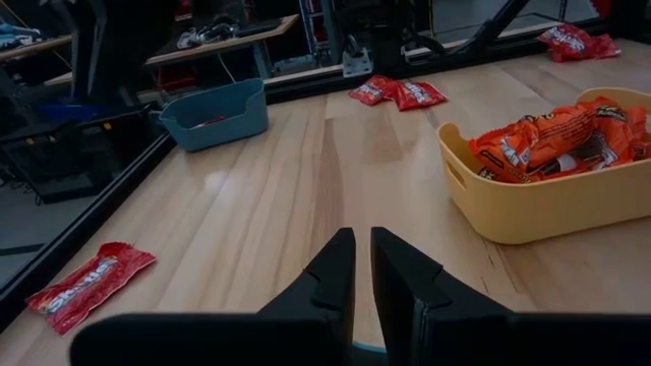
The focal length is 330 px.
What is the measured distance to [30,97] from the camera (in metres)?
2.64

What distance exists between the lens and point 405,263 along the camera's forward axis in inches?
3.04

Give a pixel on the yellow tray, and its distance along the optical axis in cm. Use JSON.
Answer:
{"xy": [529, 207], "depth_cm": 19.8}

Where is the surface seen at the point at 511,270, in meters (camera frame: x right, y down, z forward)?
(0.118, 0.055, 0.211)

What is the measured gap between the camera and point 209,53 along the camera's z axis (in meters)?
2.17

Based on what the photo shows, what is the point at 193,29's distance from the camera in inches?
95.82

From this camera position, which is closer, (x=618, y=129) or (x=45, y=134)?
(x=618, y=129)

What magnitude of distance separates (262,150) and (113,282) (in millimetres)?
230

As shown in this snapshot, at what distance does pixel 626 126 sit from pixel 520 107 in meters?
0.21

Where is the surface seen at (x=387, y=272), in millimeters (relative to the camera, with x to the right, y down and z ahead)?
(15, 22, 82)

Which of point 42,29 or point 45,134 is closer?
point 45,134

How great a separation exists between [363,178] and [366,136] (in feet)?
0.31

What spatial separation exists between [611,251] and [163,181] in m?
0.46

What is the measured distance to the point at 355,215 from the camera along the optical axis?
29.1cm

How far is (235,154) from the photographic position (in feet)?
1.49

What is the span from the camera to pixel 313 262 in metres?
0.08

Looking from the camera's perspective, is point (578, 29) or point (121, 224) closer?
point (121, 224)

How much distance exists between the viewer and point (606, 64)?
1.450 ft

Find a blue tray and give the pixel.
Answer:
(215, 114)
